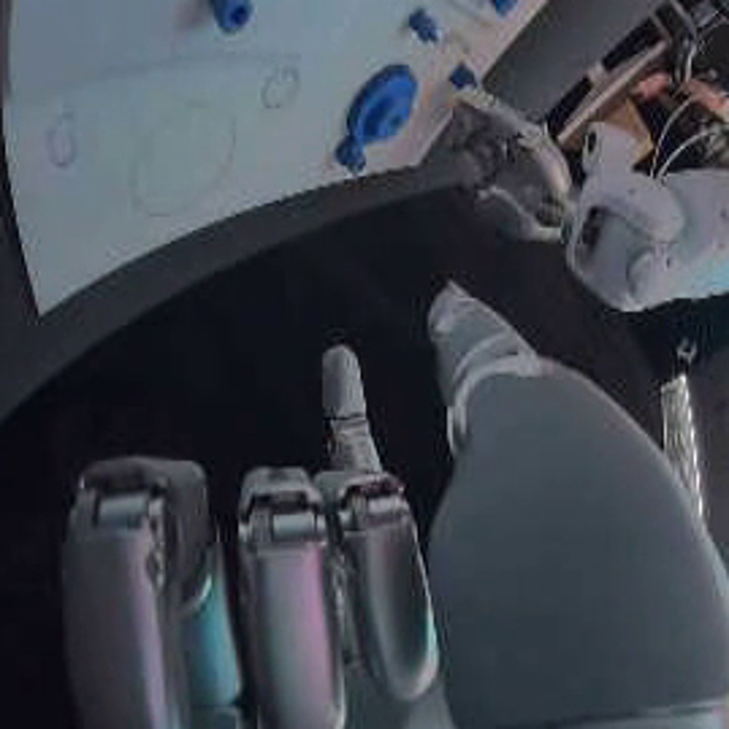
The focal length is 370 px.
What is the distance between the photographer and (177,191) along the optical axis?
0.195 meters

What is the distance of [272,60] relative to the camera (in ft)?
0.564

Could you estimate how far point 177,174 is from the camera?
7.30 inches

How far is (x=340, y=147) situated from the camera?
0.930 ft

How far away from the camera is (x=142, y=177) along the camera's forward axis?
0.546 feet

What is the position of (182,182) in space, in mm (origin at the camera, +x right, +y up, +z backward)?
(-106, 84, -194)

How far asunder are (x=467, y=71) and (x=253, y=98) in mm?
208

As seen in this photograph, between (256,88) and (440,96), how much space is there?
210mm

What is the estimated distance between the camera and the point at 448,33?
24.2 centimetres

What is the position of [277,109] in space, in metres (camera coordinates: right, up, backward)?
(-0.056, 0.123, -0.205)

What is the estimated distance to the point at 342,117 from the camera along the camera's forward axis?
25.8cm

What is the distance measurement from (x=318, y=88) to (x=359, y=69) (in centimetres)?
3.1

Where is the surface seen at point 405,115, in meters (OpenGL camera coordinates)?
(0.026, 0.159, -0.269)

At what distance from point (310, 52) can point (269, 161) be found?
0.070 m

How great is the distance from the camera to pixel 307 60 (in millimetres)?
188

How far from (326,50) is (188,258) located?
15.8 cm

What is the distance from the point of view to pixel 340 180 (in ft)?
1.094
